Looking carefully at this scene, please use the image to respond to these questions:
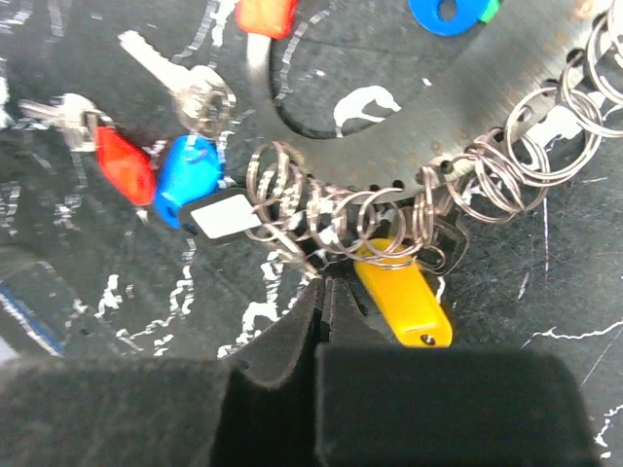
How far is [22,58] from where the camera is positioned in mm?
202

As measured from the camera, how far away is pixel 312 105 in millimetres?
139

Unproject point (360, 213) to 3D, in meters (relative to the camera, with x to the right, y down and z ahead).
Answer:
(0.017, -0.007, 0.140)

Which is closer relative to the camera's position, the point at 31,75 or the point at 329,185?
the point at 329,185

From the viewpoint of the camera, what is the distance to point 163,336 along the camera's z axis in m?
0.237

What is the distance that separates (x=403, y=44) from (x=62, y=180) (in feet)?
0.619

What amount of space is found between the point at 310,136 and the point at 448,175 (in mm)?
48

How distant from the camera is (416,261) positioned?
14.0 cm

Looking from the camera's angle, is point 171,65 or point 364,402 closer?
point 364,402

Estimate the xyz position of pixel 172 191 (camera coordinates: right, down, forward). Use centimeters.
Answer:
(-5.7, -1.8, 18.1)

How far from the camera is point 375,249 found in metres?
0.142

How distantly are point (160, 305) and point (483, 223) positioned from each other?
17.1 centimetres

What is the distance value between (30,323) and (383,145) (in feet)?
0.993

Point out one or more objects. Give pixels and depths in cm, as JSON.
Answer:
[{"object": "yellow tag", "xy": [403, 297], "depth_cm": 14.4}]

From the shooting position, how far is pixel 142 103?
0.577 ft

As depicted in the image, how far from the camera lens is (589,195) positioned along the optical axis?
0.108 meters

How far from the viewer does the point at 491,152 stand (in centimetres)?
11.6

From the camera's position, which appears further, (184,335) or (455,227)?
(184,335)
